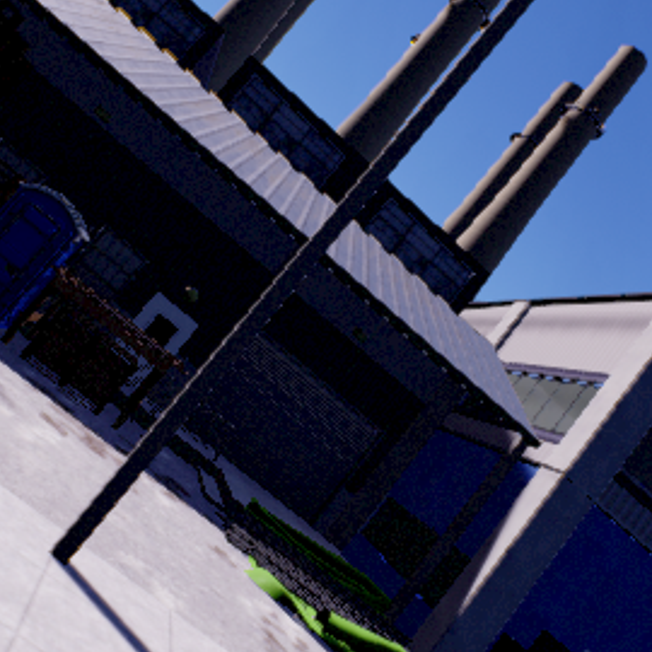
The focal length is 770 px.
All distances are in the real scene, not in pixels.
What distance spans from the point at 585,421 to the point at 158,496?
944 cm

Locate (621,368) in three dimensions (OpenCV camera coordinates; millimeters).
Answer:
(6630, 952, 17243)

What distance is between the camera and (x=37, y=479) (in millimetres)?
8839

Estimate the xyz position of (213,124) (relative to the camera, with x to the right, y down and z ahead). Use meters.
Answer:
(-2.68, -4.85, 18.72)

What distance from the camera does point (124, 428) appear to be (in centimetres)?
1667

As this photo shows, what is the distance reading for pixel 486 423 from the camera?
21.4 m

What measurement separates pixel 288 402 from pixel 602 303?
9234 mm

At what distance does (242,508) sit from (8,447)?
7829mm

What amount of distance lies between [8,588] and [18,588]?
0.12m

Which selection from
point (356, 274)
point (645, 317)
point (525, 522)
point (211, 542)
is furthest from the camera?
point (645, 317)

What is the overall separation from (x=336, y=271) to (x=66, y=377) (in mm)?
5952

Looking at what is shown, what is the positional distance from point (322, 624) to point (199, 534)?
2.49 meters

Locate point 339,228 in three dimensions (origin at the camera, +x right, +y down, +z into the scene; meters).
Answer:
(0.13, -0.90, 7.12)

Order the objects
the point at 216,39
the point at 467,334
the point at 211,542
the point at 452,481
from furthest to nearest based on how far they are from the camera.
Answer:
the point at 216,39 → the point at 467,334 → the point at 452,481 → the point at 211,542

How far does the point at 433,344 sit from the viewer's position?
57.1 feet

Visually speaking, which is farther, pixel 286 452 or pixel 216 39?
pixel 216 39

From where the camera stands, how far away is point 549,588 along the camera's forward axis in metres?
16.3

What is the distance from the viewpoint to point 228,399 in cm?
2245

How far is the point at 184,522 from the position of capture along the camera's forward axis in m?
12.5

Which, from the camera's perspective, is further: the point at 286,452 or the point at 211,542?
the point at 286,452

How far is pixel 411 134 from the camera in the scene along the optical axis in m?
7.26

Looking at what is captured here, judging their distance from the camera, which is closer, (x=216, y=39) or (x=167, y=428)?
(x=167, y=428)

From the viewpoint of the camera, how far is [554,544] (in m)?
16.1
